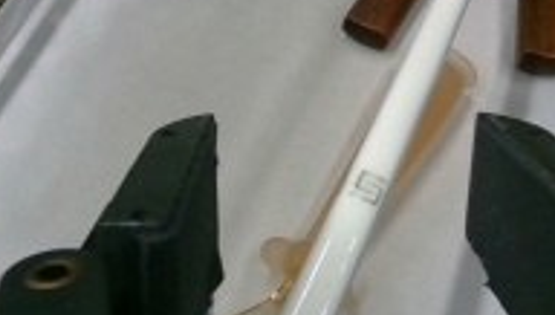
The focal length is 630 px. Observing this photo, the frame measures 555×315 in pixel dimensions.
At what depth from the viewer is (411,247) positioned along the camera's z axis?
174 mm

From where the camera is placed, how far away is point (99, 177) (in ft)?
0.64

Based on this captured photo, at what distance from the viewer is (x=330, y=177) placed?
18.6 centimetres

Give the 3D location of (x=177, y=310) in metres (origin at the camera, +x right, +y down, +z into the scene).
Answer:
(-0.011, 0.017, 0.074)

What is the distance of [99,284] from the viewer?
67 millimetres

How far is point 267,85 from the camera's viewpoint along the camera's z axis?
0.20 m

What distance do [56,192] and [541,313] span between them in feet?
0.50

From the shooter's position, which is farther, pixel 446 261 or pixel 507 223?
pixel 446 261

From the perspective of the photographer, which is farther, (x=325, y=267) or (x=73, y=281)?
(x=325, y=267)

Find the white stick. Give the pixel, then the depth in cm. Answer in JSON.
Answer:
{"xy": [391, 148], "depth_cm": 12.0}

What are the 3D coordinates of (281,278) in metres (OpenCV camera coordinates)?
(0.001, 0.033, 0.175)

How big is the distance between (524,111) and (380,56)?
0.156 ft

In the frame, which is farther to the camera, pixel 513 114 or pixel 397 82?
pixel 513 114

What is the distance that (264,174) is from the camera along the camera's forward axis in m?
0.19

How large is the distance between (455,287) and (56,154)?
0.415 feet

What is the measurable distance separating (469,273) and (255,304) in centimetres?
5.8

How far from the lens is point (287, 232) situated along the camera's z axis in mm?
181

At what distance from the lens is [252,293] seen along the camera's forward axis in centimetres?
17.5
